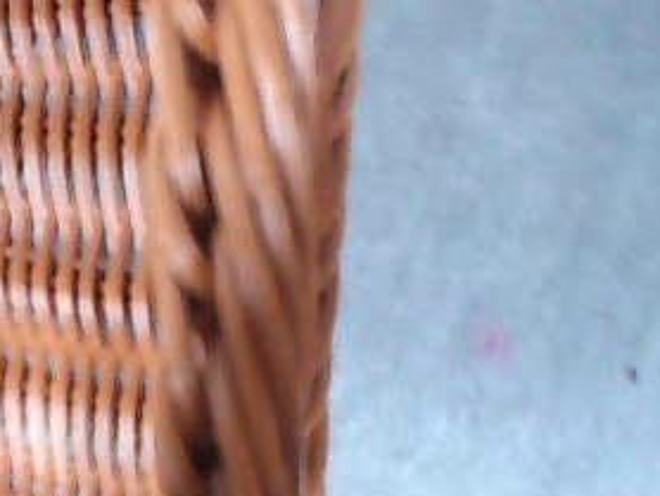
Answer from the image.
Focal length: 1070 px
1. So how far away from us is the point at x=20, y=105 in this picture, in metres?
0.17m
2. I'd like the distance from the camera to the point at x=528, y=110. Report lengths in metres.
0.30m
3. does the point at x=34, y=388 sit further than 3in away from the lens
yep
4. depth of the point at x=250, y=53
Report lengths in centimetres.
9cm
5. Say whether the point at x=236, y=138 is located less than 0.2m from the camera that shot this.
yep
